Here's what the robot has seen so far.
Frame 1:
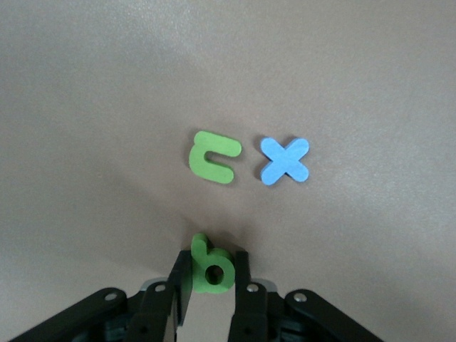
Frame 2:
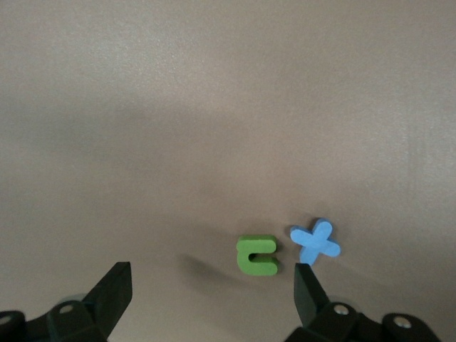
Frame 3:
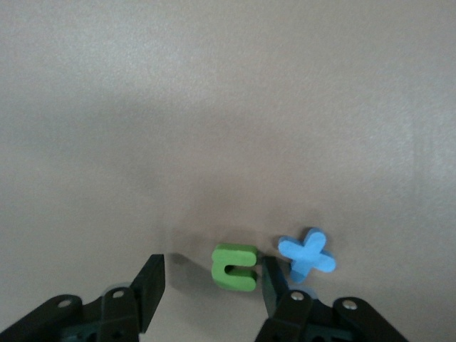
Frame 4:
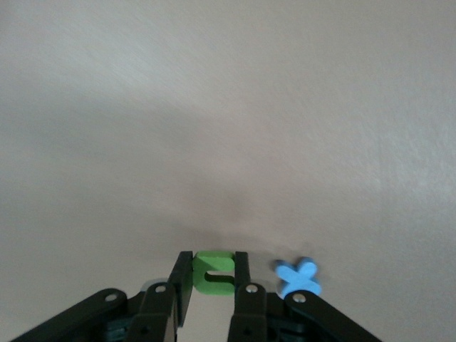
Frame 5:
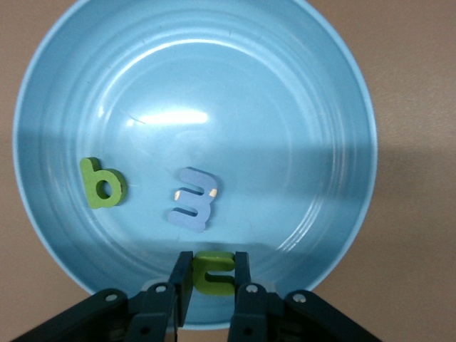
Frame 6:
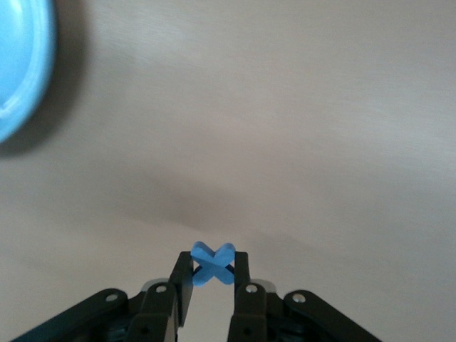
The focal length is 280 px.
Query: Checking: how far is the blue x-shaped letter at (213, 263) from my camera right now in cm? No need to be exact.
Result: 15 centimeters.
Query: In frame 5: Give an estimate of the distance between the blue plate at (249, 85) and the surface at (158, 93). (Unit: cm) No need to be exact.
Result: 6 centimeters.
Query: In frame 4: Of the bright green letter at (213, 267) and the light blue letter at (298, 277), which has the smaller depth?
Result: The bright green letter.
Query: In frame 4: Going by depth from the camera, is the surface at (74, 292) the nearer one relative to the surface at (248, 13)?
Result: No.
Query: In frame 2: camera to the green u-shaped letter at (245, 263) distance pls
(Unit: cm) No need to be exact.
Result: 17 centimeters.
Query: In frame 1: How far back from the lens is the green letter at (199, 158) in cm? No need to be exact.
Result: 14 centimeters.
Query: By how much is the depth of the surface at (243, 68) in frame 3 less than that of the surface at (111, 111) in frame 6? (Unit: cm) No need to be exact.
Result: 7 centimeters.
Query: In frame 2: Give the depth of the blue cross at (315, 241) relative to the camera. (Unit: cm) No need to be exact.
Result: 16 centimeters.
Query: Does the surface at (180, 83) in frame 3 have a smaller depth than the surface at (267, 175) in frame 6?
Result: Yes.
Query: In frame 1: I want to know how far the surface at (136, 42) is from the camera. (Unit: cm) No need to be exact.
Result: 14 centimeters.
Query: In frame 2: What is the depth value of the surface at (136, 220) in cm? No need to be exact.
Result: 19 centimeters.
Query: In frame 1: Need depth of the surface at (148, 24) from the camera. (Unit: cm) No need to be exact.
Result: 13 centimeters.
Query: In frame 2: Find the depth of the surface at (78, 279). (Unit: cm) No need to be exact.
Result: 20 centimeters.
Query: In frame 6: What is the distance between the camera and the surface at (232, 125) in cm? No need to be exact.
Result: 20 centimeters.
